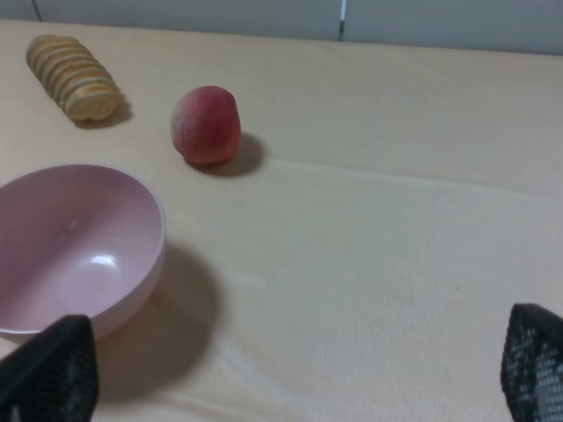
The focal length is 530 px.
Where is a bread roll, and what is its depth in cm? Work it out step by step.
Pixel: (73, 76)
Edge pixels: (51, 97), (95, 58)
Size in pixels = √((95 − 51)² + (97 − 58)²) = 59 px
True size ≈ 6.3 cm
Depth = focal length × true size ÷ size in pixels = 530 × 6.3 ÷ 59 = 56.6 cm
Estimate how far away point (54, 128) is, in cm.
56.1
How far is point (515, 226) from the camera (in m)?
0.485
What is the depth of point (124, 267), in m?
0.436
